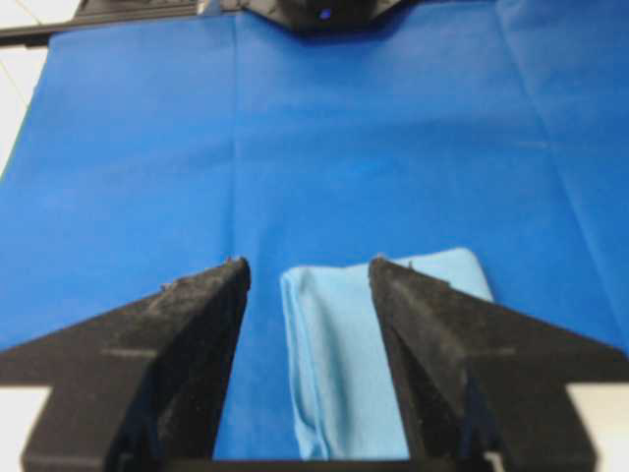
### Is the surface at (283, 342) in excess of 0.2 meters from the lens? (yes/no)
yes

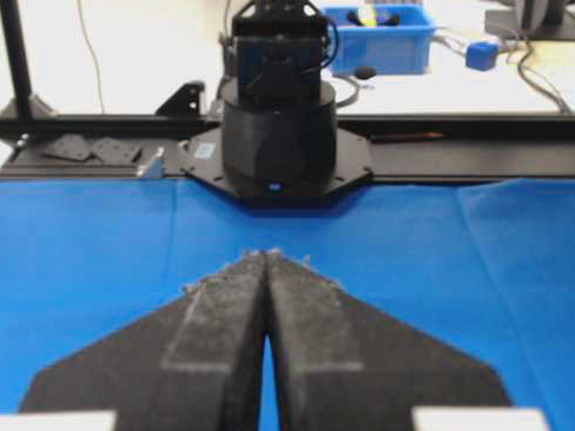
### Is the surface at (169, 168) in excess of 1.3 meters from the lens? (yes/no)
no

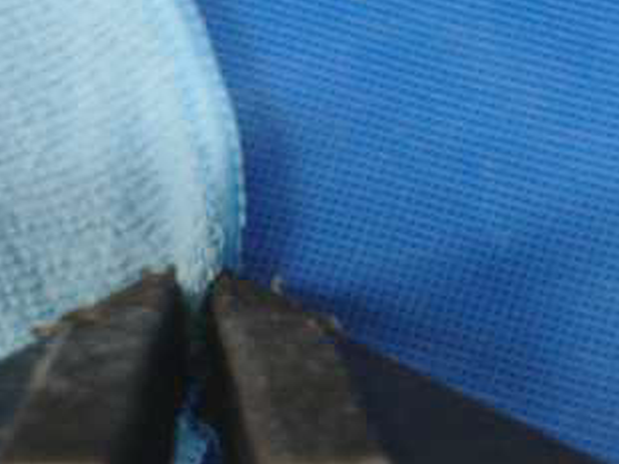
### Is the surface at (501, 375) in excess of 0.1 meters from the lens? (yes/no)
yes

